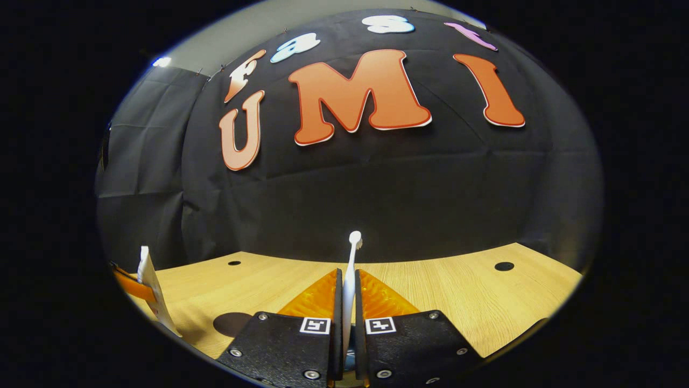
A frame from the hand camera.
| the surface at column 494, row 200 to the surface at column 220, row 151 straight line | 93.3 cm |
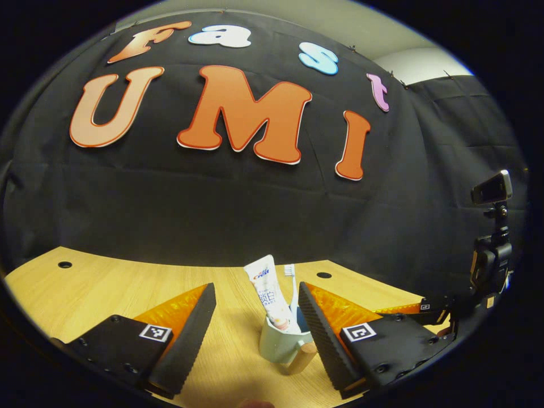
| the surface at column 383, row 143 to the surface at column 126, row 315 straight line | 114.3 cm |
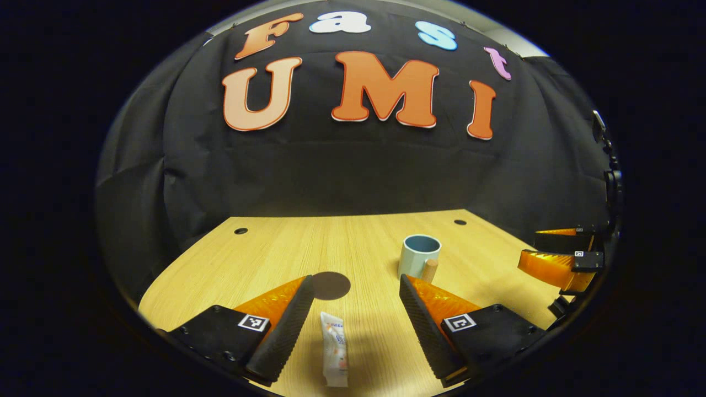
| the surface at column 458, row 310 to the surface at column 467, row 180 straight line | 75.7 cm |
